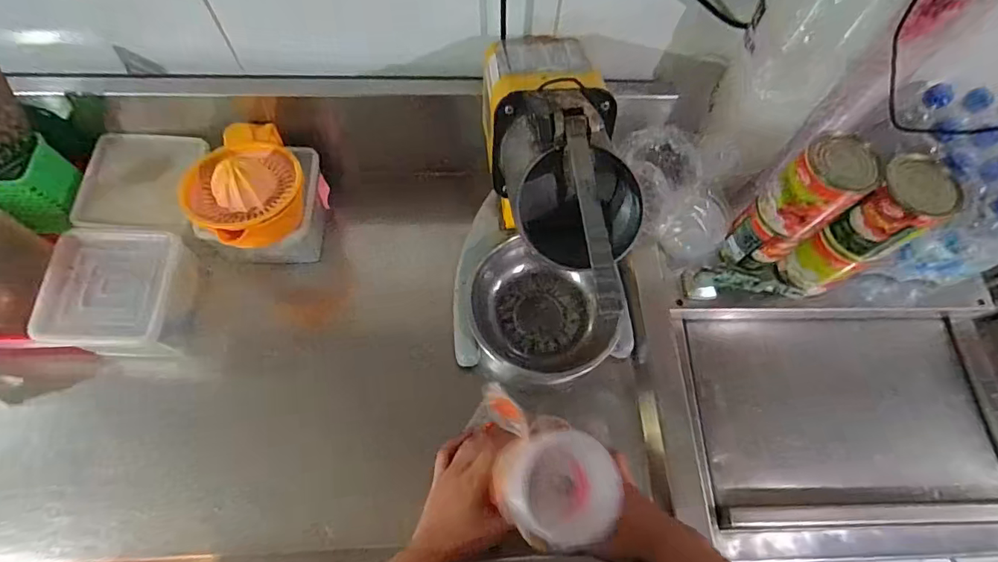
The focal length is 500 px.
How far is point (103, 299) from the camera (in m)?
0.579
